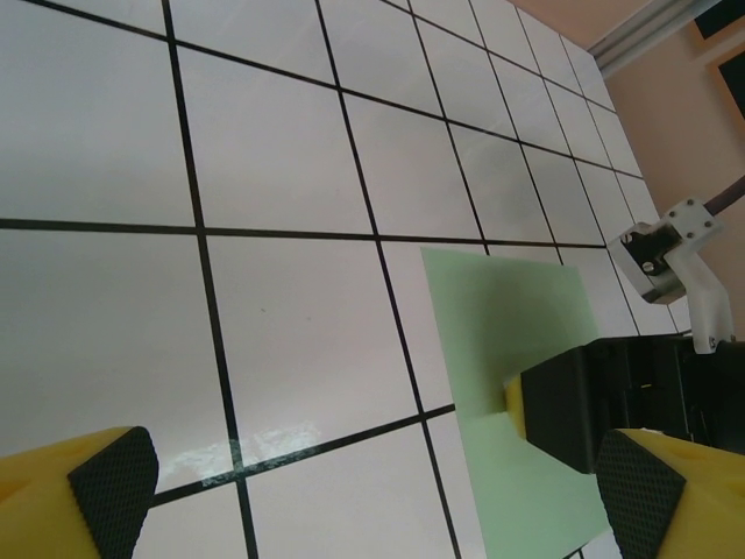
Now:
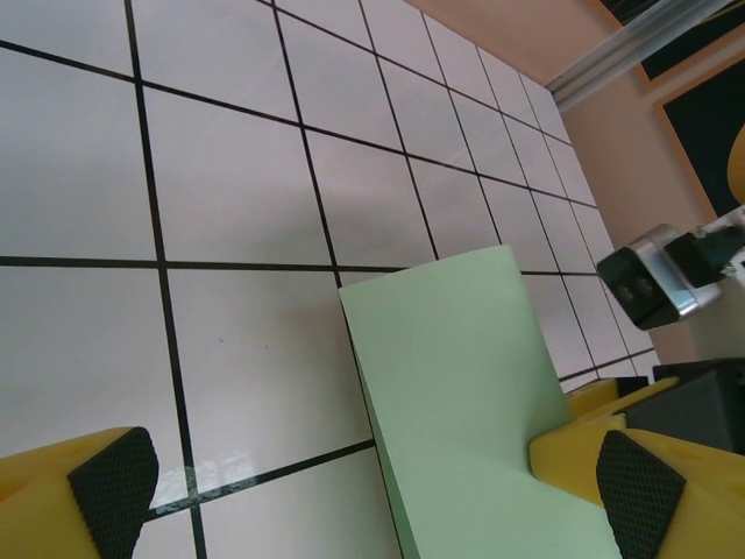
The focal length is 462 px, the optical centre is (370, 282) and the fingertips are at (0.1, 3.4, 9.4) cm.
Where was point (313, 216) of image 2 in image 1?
[354, 183]
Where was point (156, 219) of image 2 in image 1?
[193, 183]
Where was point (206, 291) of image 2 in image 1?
[247, 260]
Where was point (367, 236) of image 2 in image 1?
[408, 205]
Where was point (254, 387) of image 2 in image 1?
[297, 359]
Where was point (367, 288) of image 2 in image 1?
[409, 258]
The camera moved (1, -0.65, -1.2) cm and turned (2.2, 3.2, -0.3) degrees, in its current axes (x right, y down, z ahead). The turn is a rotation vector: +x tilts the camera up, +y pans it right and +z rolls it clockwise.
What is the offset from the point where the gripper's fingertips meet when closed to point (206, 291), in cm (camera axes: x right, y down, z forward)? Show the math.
Same point in image 1: (247, 260)
Lens distortion: small
With the camera's turn undone = (247, 260) rotated by (-2.2, -3.2, 0.3) degrees = (219, 277)
Disparity in y = 277 - 291 = -14 px
Pixels from centre = 277 - 282 = -5 px
Depth = (focal length · move down - pixels from centre · move ahead) / disparity = (462 · (-0.65) - (-5) · (-1.2)) / (-14) = (-300.3 - 6) / (-14) = -306.3 / (-14) = 21.9 cm
Right of the camera = (x - centre x) · depth / focal length = (206 - 370) · 21.9 / 462 = -7.8 cm
Down from the camera = (y - centre y) · depth / focal length = (291 - 282) · 21.9 / 462 = 0.4 cm
Offset = (right, down, depth) - fingertips = (-7.8, 0.4, 21.9) - (0.1, 3.4, 9.4) = (-7.9, -3.0, 12.5) cm
Between the fingers? no
